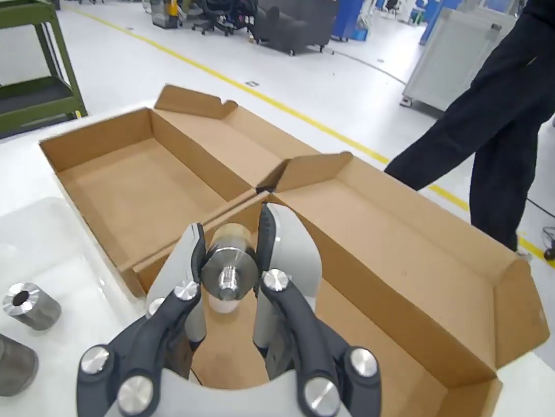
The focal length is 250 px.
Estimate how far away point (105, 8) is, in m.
4.141
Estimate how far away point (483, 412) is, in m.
0.198
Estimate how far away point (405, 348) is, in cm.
29.1
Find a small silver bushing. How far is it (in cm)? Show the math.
Location: (30, 305)
Edge pixels: (8, 291), (56, 322)
Span in pixels = √((56 − 8)² + (322 − 291)²) = 57 px
Physical span ≈ 6.2 cm
Distance from the camera = focal length × physical span ÷ span in pixels = 250 × 6.2 ÷ 57 = 27.2 cm
